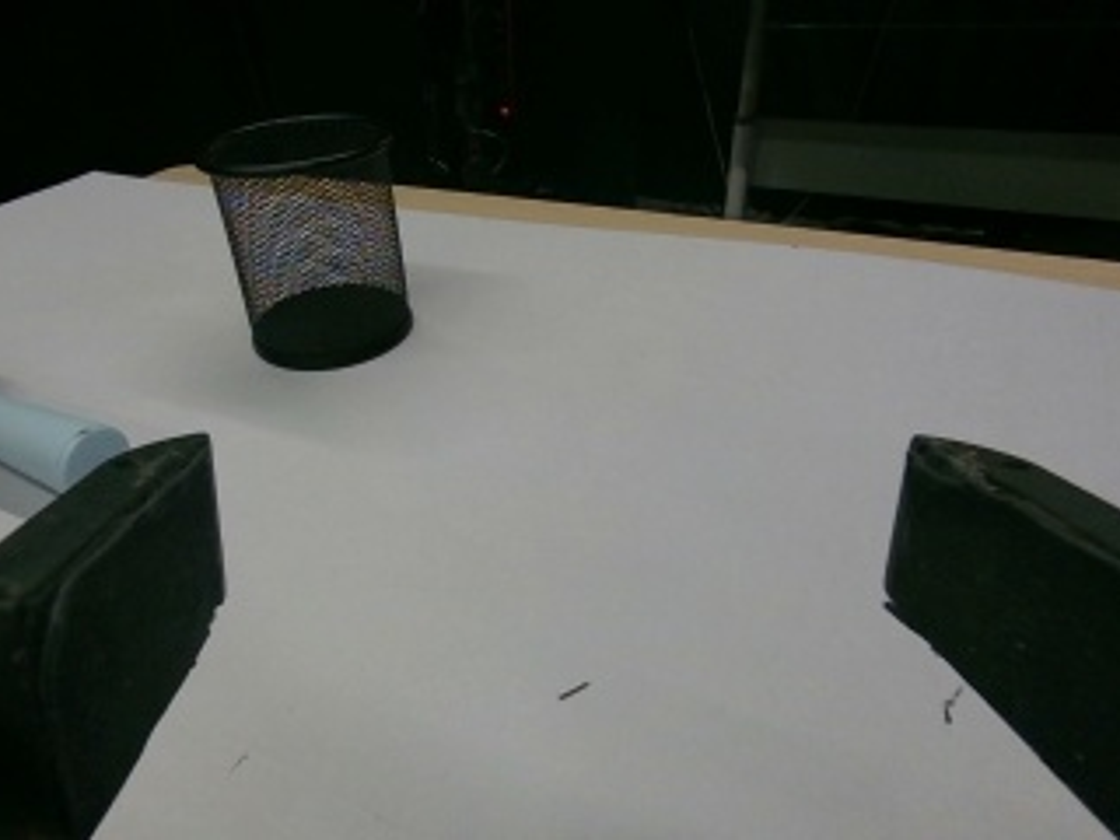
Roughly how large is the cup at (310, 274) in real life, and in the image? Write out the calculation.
Real span ≈ 12.2 cm
Edges: (292, 121), (321, 367)
Span in pixels = √((321 - 292)² + (367 - 121)²) = 248 px
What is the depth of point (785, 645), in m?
0.219
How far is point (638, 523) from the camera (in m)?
0.264
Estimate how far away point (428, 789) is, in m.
0.191
